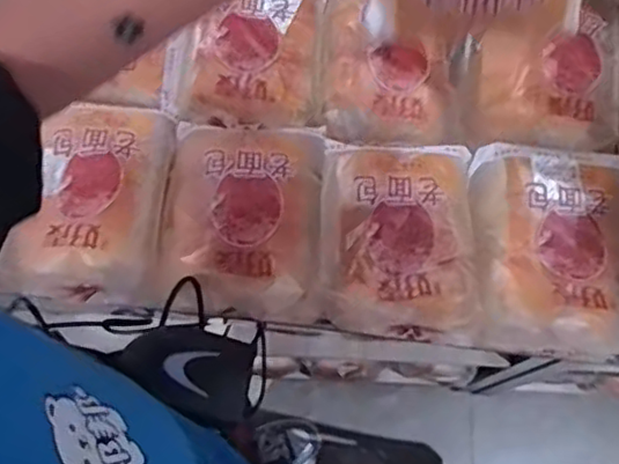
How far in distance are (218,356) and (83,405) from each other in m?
0.238

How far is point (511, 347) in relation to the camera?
0.646 metres

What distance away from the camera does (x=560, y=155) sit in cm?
68.6

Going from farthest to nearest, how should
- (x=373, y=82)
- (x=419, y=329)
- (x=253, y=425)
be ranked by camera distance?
(x=253, y=425) → (x=373, y=82) → (x=419, y=329)

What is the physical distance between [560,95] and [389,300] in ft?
0.913

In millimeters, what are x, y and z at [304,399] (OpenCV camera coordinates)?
(-9, 363, 1518)

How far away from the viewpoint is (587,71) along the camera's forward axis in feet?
2.298

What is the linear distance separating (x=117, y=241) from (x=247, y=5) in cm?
27.9

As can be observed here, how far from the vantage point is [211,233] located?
0.644m

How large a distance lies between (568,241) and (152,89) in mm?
444

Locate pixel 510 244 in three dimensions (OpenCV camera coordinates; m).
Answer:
(0.197, 0.012, 0.670)

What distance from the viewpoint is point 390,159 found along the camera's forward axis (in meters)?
0.680

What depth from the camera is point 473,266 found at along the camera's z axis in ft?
2.169

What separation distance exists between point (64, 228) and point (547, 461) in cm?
121.8

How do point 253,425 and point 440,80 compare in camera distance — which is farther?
point 253,425

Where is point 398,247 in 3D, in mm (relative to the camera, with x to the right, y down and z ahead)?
(85, 14, 661)

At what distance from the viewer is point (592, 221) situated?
66.1 centimetres

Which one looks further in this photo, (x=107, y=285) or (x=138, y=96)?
(x=138, y=96)

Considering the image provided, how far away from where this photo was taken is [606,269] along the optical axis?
2.105 feet

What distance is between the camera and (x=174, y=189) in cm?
69.1

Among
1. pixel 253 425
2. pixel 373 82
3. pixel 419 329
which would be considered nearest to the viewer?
pixel 419 329

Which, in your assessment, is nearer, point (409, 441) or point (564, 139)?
point (564, 139)

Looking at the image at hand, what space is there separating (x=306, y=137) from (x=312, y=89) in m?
0.053
